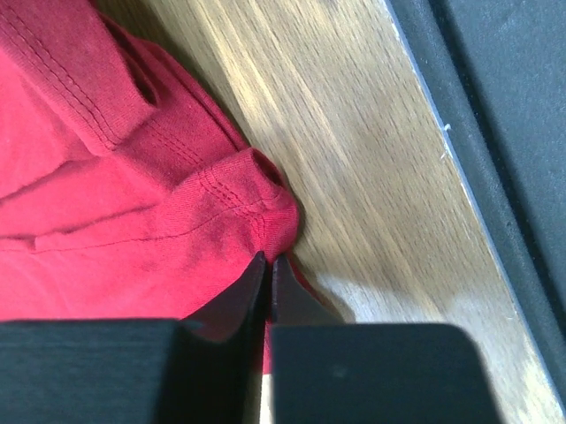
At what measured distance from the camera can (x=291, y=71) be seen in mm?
127

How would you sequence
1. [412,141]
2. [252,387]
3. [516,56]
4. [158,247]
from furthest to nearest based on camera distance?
[158,247] > [412,141] > [516,56] > [252,387]

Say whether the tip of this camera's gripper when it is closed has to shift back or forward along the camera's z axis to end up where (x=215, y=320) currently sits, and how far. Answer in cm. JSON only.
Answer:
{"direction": "back", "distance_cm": 7.1}

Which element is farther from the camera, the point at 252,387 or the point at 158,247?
the point at 158,247

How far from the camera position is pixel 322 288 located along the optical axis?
15.1cm

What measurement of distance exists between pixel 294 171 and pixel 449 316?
0.081 meters

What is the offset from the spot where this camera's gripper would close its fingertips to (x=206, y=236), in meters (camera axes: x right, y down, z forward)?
(-0.029, -0.010, 0.007)

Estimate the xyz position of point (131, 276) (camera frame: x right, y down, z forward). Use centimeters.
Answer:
(-8.8, 3.5, 19.7)

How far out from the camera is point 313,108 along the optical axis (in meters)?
0.127

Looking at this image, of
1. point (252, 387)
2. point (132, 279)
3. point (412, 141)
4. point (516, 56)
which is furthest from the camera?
point (132, 279)

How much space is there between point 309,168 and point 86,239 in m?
0.146

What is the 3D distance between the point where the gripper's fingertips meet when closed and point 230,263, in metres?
0.024

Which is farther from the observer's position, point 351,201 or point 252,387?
point 351,201

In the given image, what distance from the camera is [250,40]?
0.130 m

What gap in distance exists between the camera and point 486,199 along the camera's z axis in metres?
0.111

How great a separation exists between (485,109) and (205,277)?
0.450 feet

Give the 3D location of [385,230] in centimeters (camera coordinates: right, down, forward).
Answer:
(3.7, 0.5, 13.0)

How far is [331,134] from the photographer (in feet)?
0.418

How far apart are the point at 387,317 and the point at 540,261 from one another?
5.7 centimetres

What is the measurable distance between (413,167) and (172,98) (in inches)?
3.69

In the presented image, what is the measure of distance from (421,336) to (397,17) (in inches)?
4.19

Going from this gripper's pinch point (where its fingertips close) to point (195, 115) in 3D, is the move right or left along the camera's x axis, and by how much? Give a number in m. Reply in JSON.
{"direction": "left", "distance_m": 0.029}

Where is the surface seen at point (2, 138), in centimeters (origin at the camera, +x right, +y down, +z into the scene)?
(-17.1, -4.7, 20.7)

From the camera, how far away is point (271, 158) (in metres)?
0.142

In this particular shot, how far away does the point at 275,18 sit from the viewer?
0.404ft

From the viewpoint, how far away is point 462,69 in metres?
0.103

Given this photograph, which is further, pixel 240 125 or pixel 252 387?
pixel 240 125
